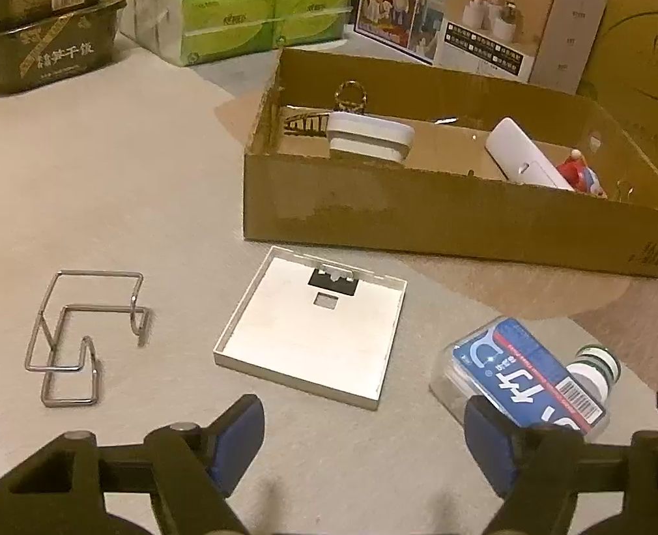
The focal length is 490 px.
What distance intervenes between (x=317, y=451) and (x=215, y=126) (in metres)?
0.317

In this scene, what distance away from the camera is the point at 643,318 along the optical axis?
301 millimetres

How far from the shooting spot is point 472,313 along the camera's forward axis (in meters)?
0.288

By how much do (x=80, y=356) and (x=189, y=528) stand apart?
0.203 metres

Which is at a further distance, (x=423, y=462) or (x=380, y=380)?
(x=380, y=380)

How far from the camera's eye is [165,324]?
0.258 metres

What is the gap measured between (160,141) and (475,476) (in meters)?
0.357

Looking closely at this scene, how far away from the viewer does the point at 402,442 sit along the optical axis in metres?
0.220

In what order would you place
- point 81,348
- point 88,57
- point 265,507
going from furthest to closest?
point 88,57 > point 81,348 > point 265,507

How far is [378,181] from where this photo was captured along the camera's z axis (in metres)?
0.281

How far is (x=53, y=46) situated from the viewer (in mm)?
466

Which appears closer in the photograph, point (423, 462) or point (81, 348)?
point (423, 462)

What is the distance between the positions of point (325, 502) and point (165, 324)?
12.9 centimetres

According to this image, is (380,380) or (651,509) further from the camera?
(380,380)

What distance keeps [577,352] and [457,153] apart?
0.756 feet

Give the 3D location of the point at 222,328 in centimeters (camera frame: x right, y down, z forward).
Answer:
(-5.9, 3.3, 26.1)

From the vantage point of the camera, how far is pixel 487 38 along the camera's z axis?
461 mm

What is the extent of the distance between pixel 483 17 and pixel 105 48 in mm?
453

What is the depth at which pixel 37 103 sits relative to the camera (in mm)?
451

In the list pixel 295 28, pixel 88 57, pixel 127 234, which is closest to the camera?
pixel 127 234

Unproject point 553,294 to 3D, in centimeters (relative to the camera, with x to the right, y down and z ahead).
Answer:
(15.3, 1.8, 30.8)

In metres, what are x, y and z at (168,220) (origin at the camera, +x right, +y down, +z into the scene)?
(-0.111, -0.033, 0.323)

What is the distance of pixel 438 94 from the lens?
0.453 m
